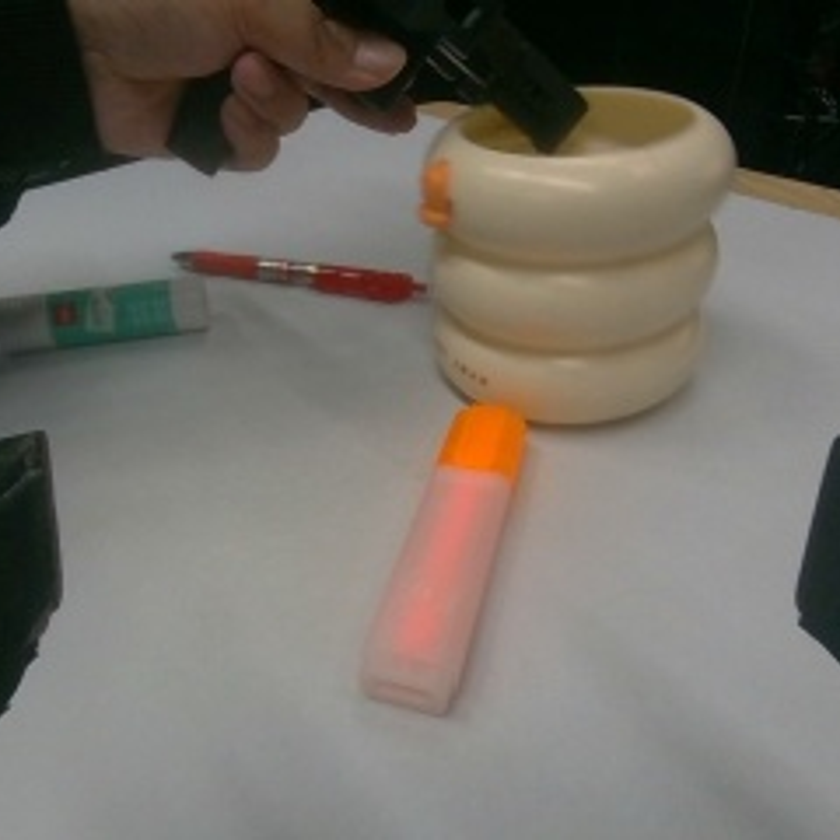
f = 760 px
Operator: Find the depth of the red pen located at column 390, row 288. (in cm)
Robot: 36.9
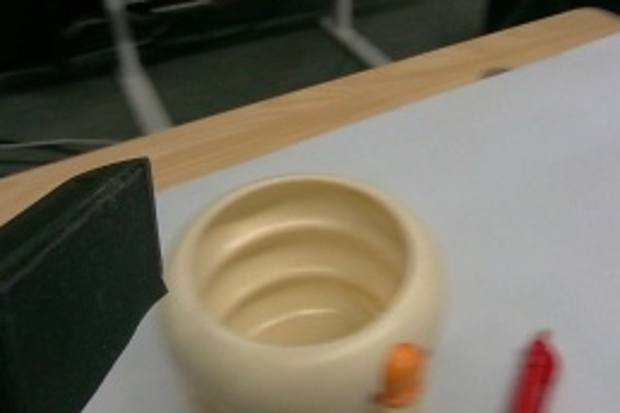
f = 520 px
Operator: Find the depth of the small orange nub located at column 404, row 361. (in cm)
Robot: 16.0
